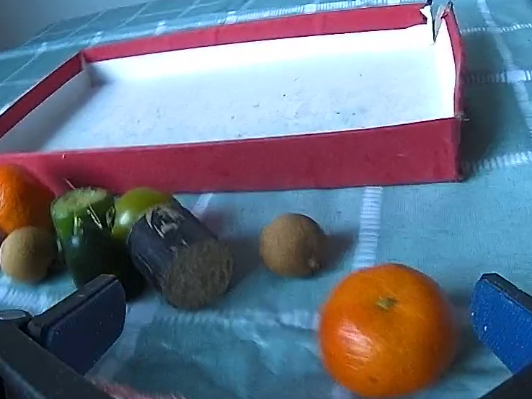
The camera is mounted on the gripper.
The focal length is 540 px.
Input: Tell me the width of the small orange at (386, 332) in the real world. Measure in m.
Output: 0.04 m
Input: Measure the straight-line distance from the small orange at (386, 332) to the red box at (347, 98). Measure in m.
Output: 0.23 m
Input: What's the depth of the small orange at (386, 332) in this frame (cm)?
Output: 15 cm
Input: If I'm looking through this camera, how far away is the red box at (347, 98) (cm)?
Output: 36 cm
